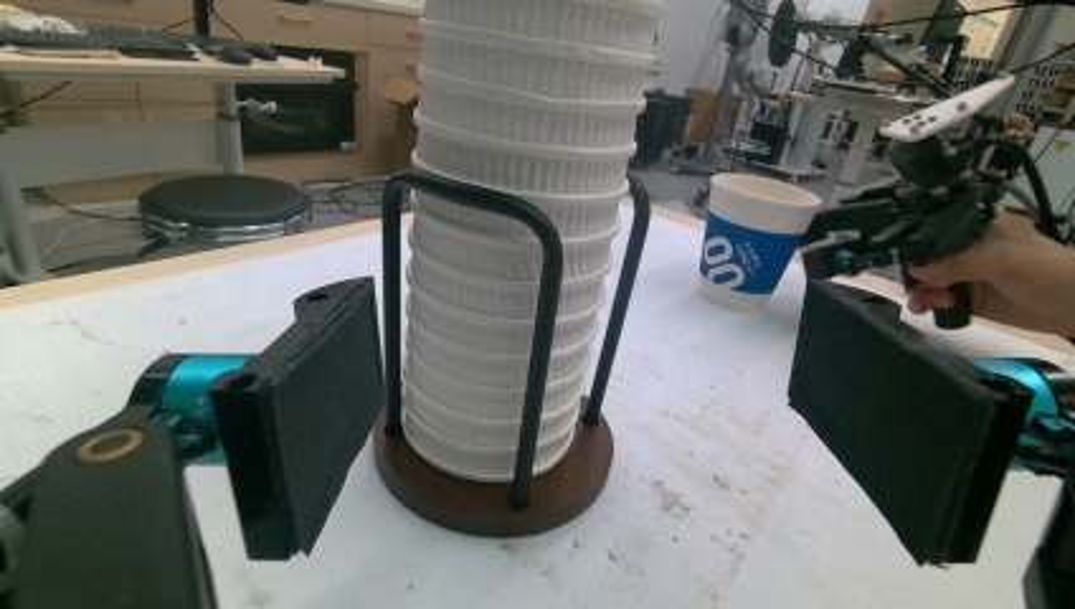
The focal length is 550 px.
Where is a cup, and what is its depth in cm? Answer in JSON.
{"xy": [764, 209], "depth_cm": 39.2}
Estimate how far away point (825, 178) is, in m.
4.499
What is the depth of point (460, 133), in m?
0.165
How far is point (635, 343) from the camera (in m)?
0.362
